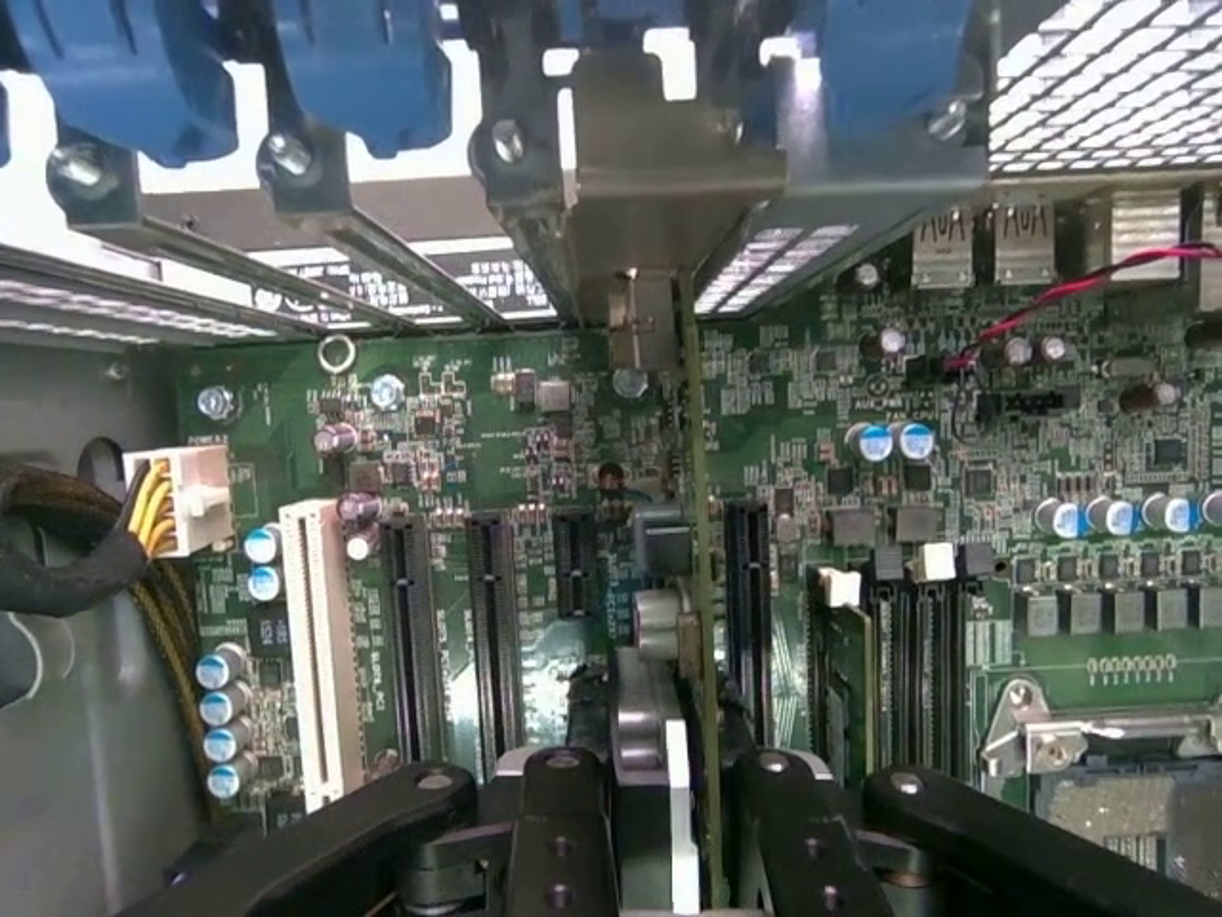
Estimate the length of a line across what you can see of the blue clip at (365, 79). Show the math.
Real span ≈ 1.3 cm
Opposite edges: (289, 79), (451, 79)
Apparent span = 451 − 289 = 162 px
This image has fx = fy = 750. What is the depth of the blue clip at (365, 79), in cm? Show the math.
Depth = focal length × real span ÷ apparent span = 750 × 1.3 ÷ 162 = 6.0 cm
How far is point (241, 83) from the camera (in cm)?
6.6
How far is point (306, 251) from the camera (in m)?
0.181
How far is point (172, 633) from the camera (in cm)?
17.8
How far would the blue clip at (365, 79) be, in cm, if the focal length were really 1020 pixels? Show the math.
Depth = focal length × real span ÷ apparent span = 1020 × 1.3 ÷ 162 = 8.2 cm
